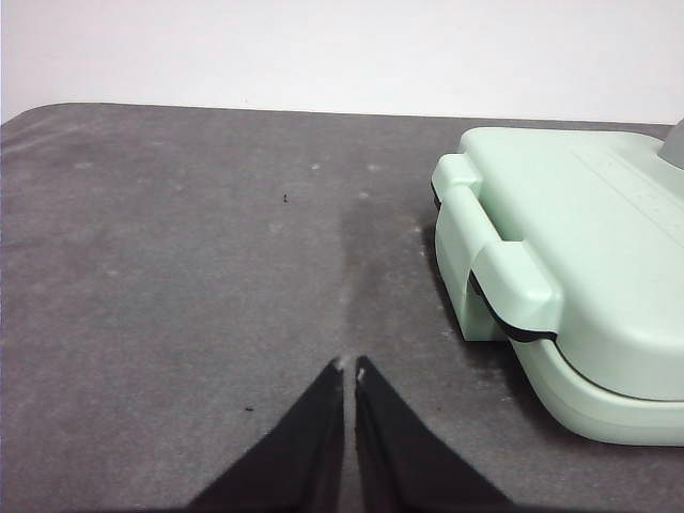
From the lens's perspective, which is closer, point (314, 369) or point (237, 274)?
point (314, 369)

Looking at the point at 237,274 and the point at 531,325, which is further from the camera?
the point at 237,274

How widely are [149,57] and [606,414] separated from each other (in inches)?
25.99

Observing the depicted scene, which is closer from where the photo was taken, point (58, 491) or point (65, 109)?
point (58, 491)

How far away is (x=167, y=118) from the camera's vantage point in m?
0.64

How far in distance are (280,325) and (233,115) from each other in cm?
43.8

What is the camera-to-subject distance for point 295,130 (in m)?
0.62

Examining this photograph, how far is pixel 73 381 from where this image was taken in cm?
26.6

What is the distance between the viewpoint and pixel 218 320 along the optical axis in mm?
313

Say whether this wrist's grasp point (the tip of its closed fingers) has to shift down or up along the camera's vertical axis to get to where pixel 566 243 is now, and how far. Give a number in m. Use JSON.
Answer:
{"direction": "up", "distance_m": 0.037}

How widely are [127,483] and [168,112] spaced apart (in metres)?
0.55

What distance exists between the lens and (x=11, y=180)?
46.2 cm

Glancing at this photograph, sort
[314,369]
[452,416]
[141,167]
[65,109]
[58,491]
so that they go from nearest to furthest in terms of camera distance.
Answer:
[58,491] → [452,416] → [314,369] → [141,167] → [65,109]

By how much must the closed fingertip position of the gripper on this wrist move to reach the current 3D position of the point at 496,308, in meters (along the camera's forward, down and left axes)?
(0.112, -0.005, -0.070)

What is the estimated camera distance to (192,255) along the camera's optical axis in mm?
372

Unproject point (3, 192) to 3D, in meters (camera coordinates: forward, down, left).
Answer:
(0.440, -0.058, 0.313)

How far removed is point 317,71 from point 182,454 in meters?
0.56

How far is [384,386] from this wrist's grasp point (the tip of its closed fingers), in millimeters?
22

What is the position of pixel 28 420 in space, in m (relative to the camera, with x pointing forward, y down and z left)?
(0.244, 0.082, 0.161)

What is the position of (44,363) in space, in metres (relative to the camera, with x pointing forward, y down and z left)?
(0.275, 0.060, 0.173)

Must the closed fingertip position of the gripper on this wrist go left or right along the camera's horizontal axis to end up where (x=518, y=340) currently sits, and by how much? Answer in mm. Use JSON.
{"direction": "right", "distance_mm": 79}

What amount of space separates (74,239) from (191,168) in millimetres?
158

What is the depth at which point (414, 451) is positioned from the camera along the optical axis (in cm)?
7.8

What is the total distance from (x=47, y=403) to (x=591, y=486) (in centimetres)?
27.3

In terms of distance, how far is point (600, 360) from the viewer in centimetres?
19.9

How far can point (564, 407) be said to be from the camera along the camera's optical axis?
0.22 m

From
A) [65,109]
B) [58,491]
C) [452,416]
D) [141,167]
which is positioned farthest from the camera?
[65,109]
